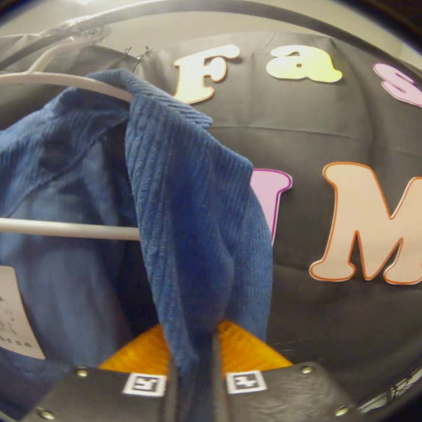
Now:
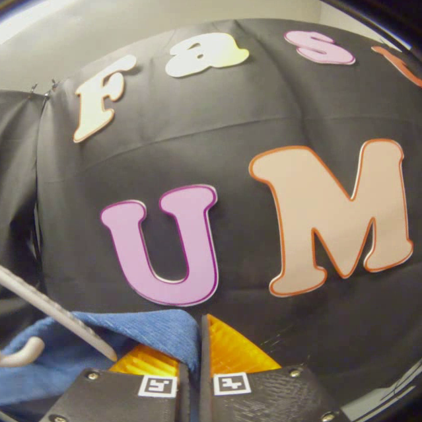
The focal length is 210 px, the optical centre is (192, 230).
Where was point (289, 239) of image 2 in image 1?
[336, 233]
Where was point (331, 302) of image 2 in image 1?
[350, 297]
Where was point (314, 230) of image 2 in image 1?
[356, 232]
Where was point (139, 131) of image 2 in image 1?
[235, 113]
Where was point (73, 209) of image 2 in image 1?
hidden
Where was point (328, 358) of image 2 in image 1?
[329, 351]
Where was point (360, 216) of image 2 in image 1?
[393, 233]
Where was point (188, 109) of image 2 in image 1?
[284, 108]
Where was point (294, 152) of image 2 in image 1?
[360, 169]
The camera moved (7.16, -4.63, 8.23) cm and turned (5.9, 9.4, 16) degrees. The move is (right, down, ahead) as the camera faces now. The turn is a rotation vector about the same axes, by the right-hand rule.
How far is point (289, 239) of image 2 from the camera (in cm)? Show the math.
In image 1: (336, 233)
Lens distortion: too large to triangulate
Depth ≈ 34.8 cm
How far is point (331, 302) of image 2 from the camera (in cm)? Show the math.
In image 1: (350, 297)
Lens distortion: too large to triangulate
Depth ≈ 34.2 cm
